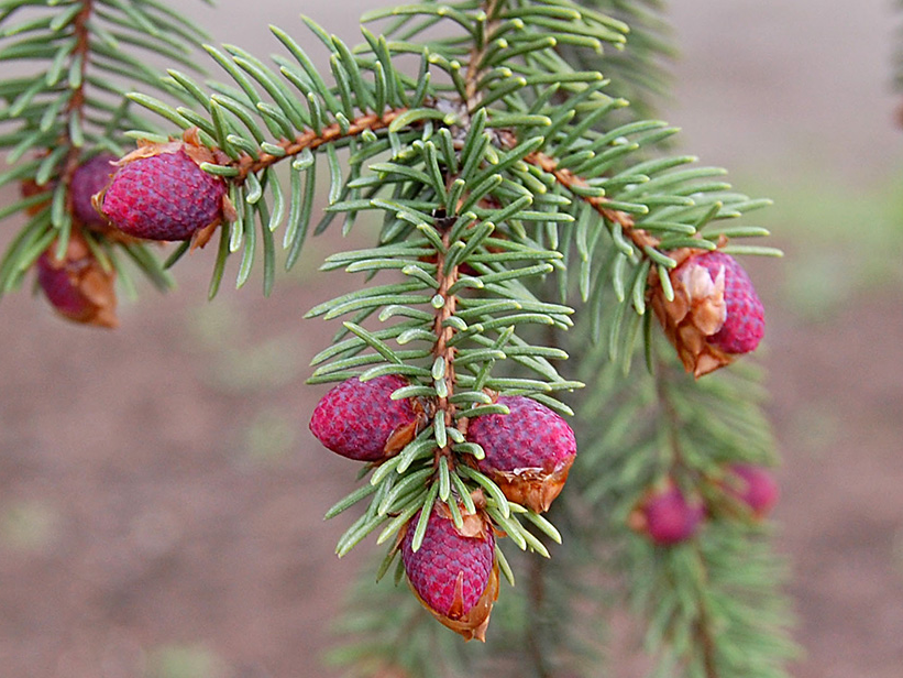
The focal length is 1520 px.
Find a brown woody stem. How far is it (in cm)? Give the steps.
Location: (444, 341)
Edges: (444, 233), (449, 465)
Apparent size = √((449 - 444)² + (465 - 233)²) = 232 px
Actual size ≈ 3.3 cm
Distance = focal length × actual size / apparent size = 1520 × 3.3 / 232 = 21.6 cm
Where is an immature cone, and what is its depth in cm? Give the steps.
Location: (166, 193)
Edges: (96, 195), (226, 192)
Apparent size = √((226 - 96)² + (195 - 192)²) = 130 px
Actual size ≈ 1.9 cm
Distance = focal length × actual size / apparent size = 1520 × 1.9 / 130 = 22.2 cm
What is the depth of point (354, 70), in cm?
23.6
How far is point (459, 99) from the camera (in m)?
0.25
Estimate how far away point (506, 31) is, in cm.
24.8
